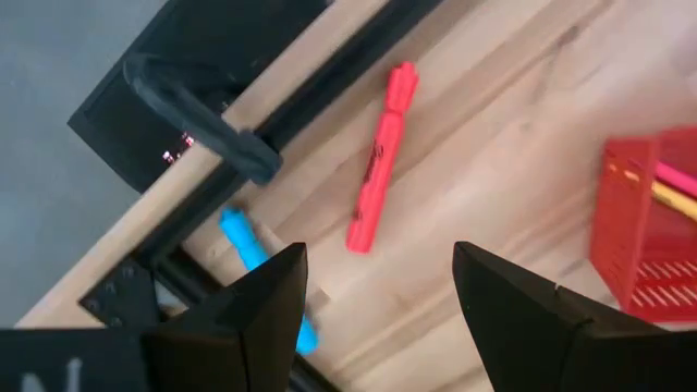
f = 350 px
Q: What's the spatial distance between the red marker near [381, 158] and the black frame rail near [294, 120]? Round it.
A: 2 in
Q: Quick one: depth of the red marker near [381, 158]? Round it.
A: 9 in
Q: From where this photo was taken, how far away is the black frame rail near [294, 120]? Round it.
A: 8 in
